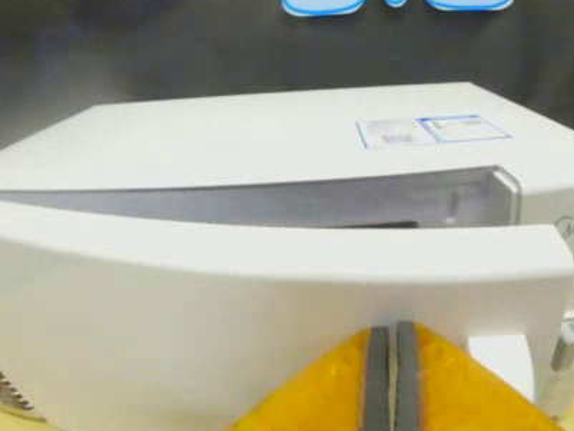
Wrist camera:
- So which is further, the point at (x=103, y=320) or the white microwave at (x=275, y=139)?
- the white microwave at (x=275, y=139)
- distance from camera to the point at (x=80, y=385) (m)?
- 0.202 m
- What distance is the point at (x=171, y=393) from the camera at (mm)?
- 185 mm
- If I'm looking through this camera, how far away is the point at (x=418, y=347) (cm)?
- 13.0 cm
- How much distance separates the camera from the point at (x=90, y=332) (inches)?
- 7.0 in
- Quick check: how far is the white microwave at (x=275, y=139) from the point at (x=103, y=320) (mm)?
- 167 mm
